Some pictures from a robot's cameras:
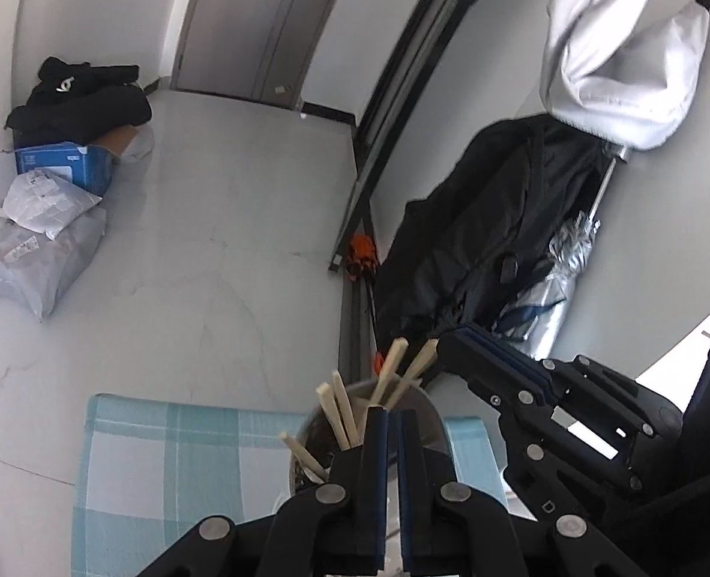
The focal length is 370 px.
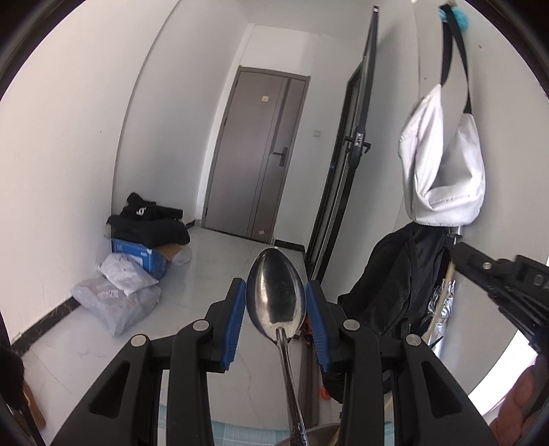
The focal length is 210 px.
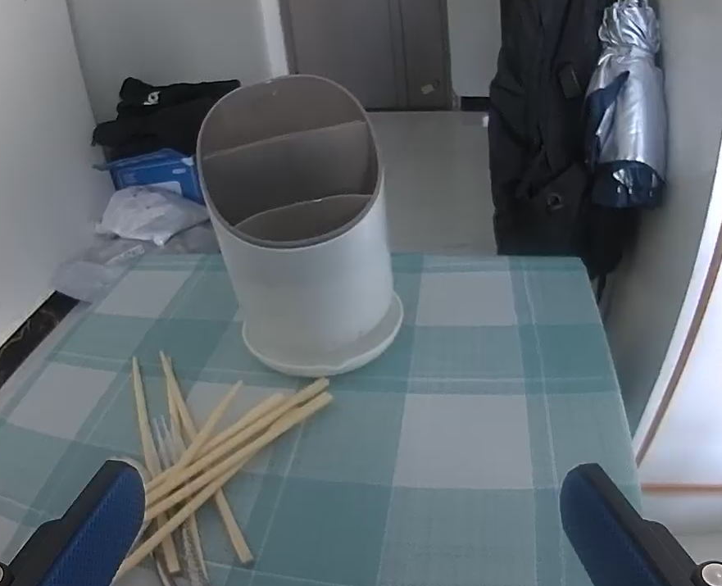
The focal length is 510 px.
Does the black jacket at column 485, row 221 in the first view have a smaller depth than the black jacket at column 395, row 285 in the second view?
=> no
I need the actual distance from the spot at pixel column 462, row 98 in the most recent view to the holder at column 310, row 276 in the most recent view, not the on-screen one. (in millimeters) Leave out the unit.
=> 2446
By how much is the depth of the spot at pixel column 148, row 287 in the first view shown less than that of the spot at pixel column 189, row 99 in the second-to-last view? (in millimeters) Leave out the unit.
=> 497
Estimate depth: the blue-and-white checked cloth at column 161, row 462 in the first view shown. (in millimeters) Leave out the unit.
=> 276
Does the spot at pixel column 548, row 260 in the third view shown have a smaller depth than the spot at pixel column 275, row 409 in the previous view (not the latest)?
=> yes
